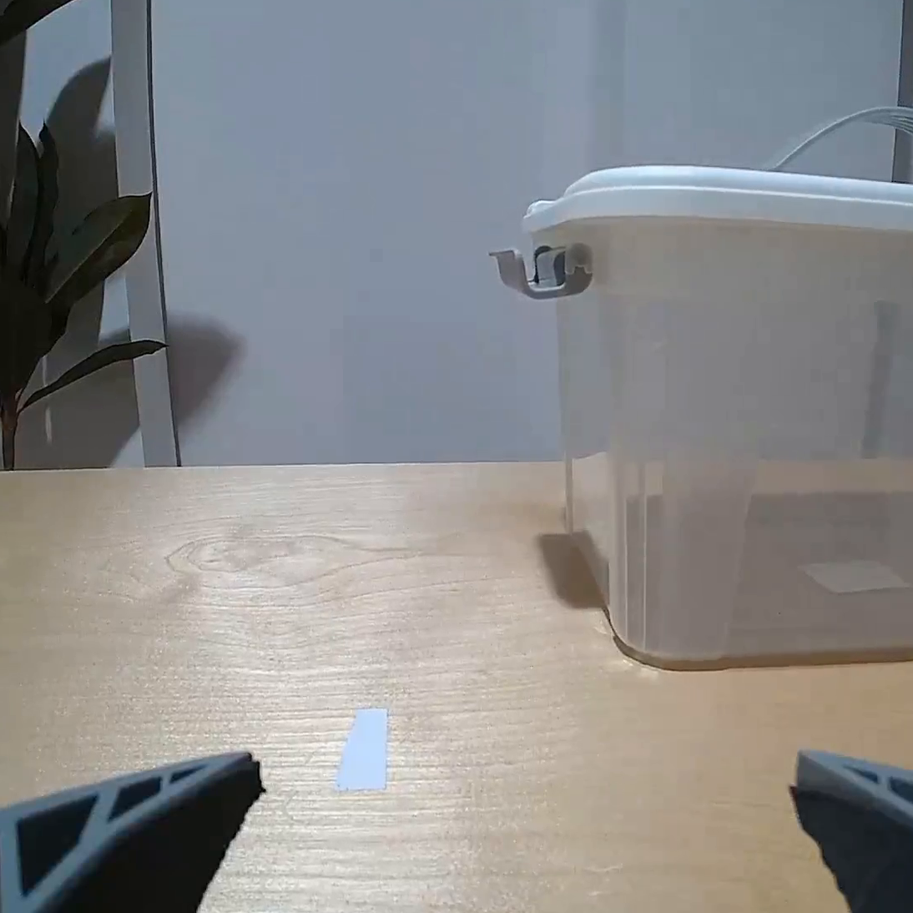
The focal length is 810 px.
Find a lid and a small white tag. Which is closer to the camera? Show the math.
Lid: pixel (612, 194), depth ≈ 23.8 cm
Small white tag: pixel (834, 573), depth ≈ 29.6 cm
Comparison: 23.8 < 29.6
Closer: lid
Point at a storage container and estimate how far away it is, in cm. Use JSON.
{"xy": [871, 418], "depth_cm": 27.1}
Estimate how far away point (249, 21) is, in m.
1.319
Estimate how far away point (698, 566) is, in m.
0.289
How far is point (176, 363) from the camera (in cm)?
148.1
